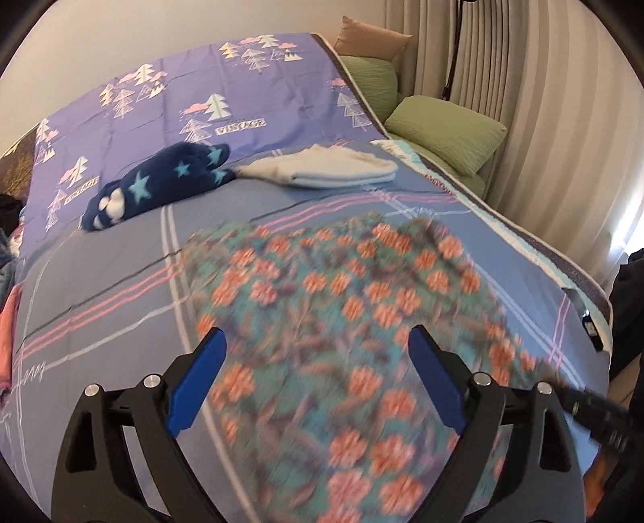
[request] which one closer to camera, point x=393, y=246 or point x=342, y=299?
[reply] point x=342, y=299
[request] Which is farther away in this picture, point x=329, y=303 or point x=124, y=256?
[reply] point x=124, y=256
[request] Camera-wise, point x=287, y=184 or point x=168, y=243, which is closer?
[reply] point x=168, y=243
[request] Depth of point x=462, y=279 from the viewer? A rough figure will do.
[reply] 16 centimeters
